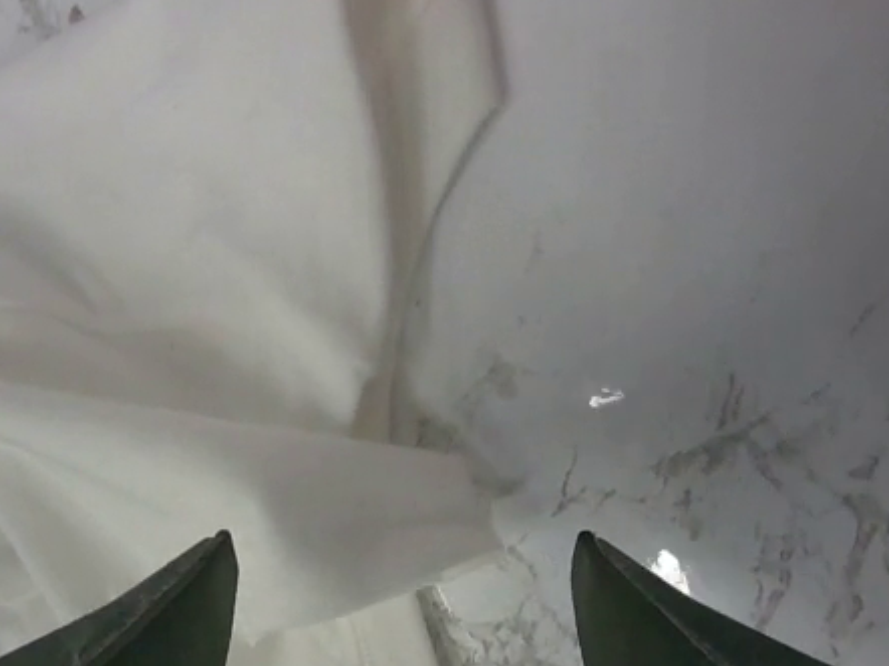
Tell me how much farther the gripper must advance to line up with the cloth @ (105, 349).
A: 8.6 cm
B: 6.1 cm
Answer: A: 8.6 cm
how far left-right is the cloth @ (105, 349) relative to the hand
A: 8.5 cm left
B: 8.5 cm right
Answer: A: 8.5 cm left
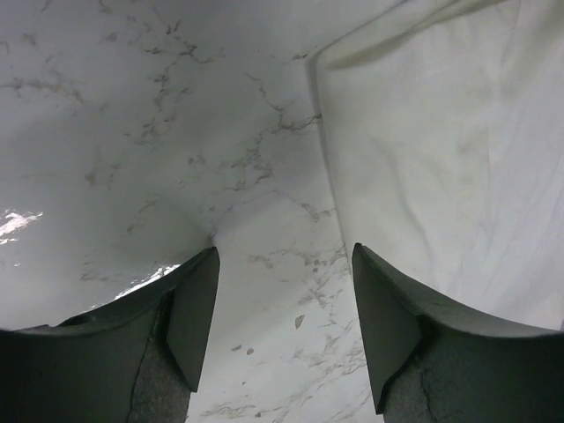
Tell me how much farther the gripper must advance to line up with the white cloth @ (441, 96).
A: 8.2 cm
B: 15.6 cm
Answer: A: 8.2 cm
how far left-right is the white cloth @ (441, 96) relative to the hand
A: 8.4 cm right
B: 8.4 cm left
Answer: A: 8.4 cm right
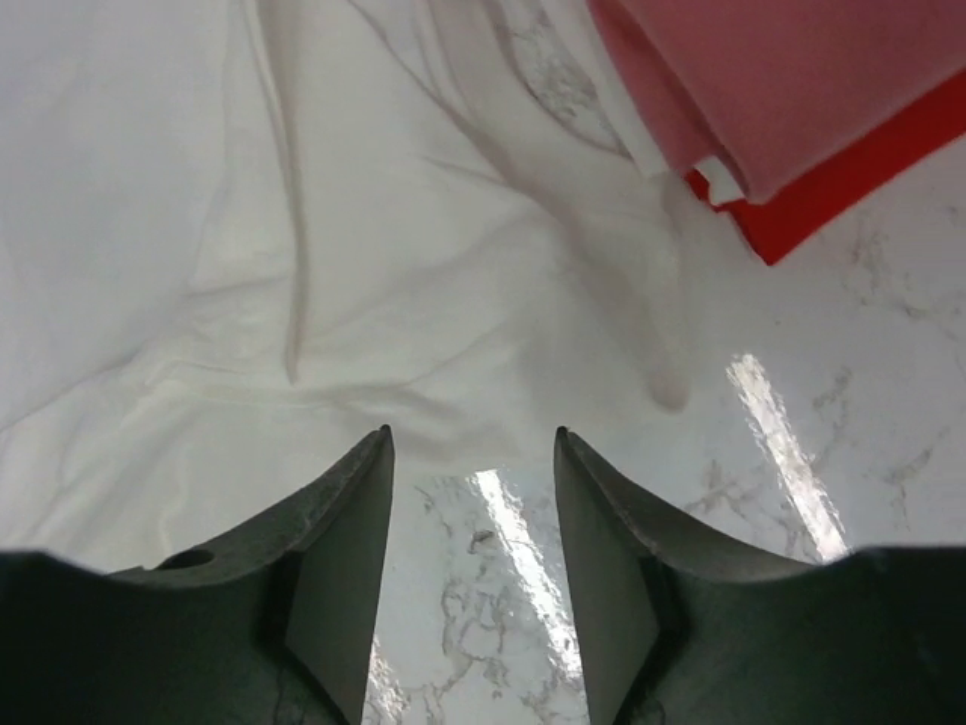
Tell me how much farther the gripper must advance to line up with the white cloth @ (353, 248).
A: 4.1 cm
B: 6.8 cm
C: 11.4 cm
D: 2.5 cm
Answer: C: 11.4 cm
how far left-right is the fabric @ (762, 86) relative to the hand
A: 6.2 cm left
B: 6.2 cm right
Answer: B: 6.2 cm right
